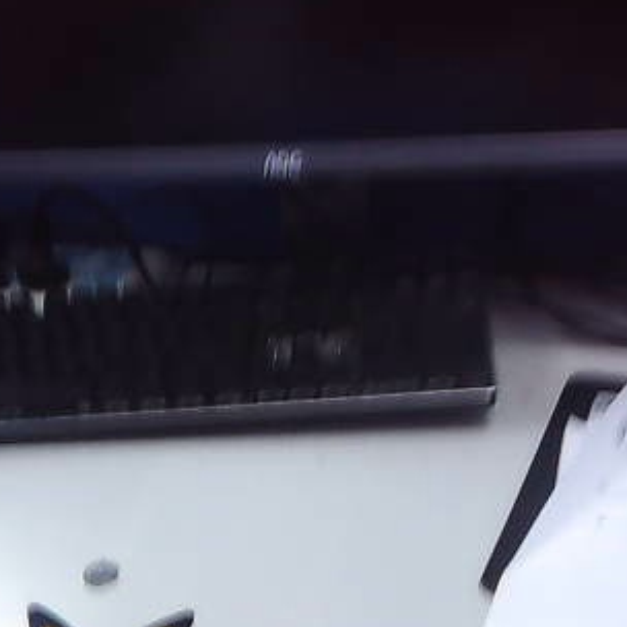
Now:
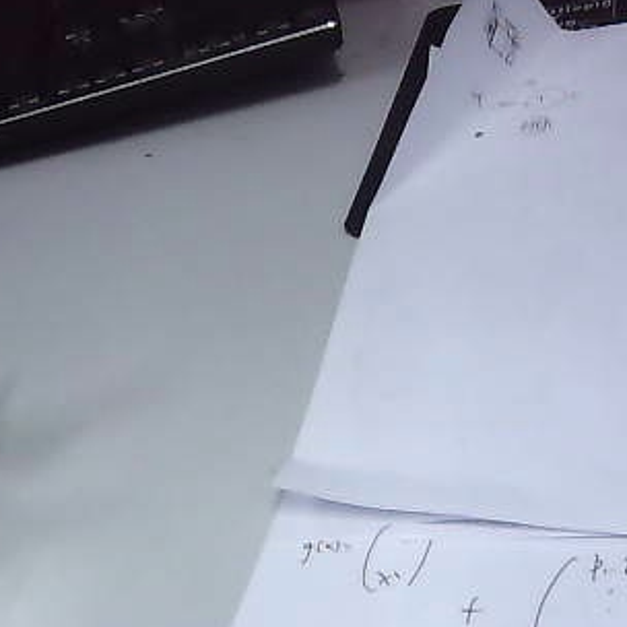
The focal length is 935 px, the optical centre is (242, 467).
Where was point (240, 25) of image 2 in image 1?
[414, 369]
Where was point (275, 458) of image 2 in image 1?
out of view
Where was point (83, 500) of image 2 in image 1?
out of view
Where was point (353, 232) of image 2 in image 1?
[487, 589]
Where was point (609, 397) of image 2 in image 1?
out of view
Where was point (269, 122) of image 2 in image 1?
[424, 454]
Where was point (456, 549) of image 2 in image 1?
out of view
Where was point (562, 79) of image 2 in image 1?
out of view
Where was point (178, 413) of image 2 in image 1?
out of view
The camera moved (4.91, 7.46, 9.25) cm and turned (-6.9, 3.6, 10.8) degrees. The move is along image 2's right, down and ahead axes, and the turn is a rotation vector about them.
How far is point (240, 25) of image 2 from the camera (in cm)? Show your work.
Match in image 1: (414, 369)
Lens distortion: small
With the camera's turn undone = (414, 369) rotated by (6.9, -3.6, -10.8) degrees = (325, 230)
Disparity in y = 230 - 25 = 205 px
Pixels from centre = 230 - 467 = -237 px
Depth = (focal length * move down - pixels from centre * move ahead) / disparity = (935 * 7.46 - (-237) * 9.25) / 205 = (6975.1 - (-2192.25)) / 205 = 9167.35 / 205 = 44.7 cm
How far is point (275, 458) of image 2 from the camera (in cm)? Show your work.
Match in image 1: out of view, so can't triangulate
Estimated depth: about 28.6 cm
